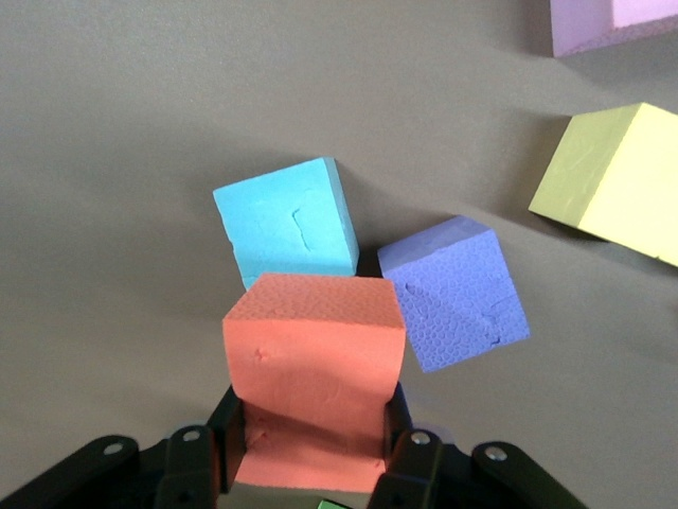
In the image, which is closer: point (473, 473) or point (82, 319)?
point (473, 473)

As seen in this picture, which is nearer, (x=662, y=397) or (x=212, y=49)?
(x=212, y=49)

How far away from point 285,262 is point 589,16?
0.19m

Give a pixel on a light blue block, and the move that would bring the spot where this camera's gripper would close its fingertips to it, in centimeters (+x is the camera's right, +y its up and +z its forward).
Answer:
[286,228], offset (-1.7, 7.7, 3.7)

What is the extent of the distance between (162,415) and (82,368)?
68 millimetres

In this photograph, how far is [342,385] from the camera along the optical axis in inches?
5.21

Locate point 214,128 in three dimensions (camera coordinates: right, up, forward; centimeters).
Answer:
(-7.9, 8.1, 25.4)

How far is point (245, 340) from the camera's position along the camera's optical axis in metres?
0.13

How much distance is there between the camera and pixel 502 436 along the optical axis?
292 mm

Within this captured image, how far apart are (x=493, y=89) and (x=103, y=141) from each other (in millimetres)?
243

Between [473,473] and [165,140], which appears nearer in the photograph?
[473,473]

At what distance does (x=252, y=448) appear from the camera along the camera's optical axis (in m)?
0.14

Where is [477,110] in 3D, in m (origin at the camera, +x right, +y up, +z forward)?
(0.080, 0.088, 0.242)

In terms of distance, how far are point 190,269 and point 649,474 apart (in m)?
0.35

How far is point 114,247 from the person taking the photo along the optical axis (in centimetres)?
27.6

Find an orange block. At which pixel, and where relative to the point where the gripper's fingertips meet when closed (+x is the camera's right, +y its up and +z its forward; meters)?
(314, 362), offset (0.001, 0.030, -0.034)

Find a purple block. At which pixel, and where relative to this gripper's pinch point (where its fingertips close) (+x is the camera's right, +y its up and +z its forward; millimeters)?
(456,308), offset (68, 37, 44)

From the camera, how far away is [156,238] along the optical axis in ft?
0.90

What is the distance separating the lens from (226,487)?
123 millimetres

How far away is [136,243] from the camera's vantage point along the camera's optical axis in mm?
275
